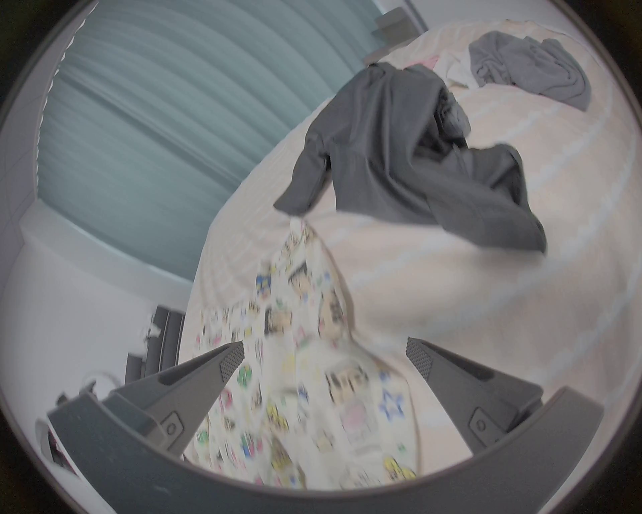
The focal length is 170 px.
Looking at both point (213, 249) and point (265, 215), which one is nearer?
point (265, 215)

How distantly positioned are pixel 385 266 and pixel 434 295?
60 millimetres

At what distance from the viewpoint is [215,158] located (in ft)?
3.480

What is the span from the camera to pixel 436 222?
15.1cm

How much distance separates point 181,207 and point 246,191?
3.220 ft

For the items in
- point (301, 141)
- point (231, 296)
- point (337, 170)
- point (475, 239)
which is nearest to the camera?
point (475, 239)

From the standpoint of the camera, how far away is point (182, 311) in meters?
1.772

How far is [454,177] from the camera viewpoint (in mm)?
98

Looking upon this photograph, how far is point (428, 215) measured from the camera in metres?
0.146

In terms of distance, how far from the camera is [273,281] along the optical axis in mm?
306

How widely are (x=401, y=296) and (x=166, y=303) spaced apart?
254.1 cm

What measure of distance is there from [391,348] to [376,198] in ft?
0.476

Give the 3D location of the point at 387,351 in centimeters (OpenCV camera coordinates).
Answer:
(6.2, 8.8, 14.2)

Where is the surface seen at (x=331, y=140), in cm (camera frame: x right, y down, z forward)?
(1.8, -19.9, 26.2)

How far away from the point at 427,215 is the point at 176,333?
249.2 centimetres

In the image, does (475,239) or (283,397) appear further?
(283,397)

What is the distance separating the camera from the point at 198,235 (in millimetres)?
1544

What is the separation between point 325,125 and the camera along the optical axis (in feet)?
0.927

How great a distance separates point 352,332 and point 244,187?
101.0 centimetres

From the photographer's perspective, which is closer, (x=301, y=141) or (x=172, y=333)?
(x=301, y=141)

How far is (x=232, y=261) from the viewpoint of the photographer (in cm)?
50.9

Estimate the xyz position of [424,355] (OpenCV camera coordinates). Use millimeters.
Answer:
(51, 49, 70)

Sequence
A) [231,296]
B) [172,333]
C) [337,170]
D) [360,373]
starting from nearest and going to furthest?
1. [360,373]
2. [337,170]
3. [231,296]
4. [172,333]
